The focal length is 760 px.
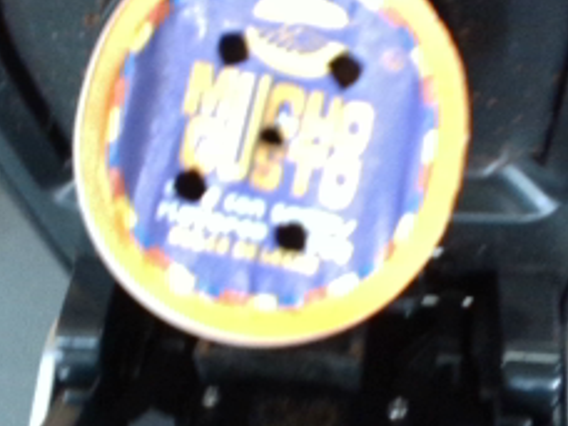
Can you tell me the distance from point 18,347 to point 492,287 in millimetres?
393

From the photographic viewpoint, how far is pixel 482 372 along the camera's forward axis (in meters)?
0.168

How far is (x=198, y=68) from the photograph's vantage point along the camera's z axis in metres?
0.097

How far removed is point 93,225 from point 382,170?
37mm

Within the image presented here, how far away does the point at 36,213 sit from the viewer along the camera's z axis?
6.43 inches

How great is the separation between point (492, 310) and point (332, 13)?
0.091 metres

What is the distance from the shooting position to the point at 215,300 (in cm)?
9.9

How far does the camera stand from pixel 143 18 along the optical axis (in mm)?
95

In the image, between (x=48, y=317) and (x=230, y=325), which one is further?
(x=48, y=317)

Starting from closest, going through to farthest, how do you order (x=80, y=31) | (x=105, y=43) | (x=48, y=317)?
(x=105, y=43) < (x=80, y=31) < (x=48, y=317)

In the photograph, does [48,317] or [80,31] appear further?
[48,317]

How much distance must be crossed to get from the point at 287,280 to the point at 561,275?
83mm

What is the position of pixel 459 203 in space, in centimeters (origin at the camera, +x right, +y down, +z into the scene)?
(3.4, -0.2, 14.8)

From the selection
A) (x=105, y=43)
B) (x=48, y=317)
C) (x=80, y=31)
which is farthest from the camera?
(x=48, y=317)

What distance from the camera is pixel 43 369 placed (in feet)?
0.572

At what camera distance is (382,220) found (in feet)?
0.326

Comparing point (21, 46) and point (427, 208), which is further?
point (21, 46)

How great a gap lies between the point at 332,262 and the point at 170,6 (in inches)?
1.52

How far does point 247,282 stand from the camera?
0.325 feet

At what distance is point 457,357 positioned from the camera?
0.175m

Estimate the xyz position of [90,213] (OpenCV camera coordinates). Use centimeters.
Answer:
(-2.4, 0.0, 9.5)

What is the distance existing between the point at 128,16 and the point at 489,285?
105mm

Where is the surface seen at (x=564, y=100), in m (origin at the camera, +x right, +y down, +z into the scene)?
(0.046, -0.018, 0.124)
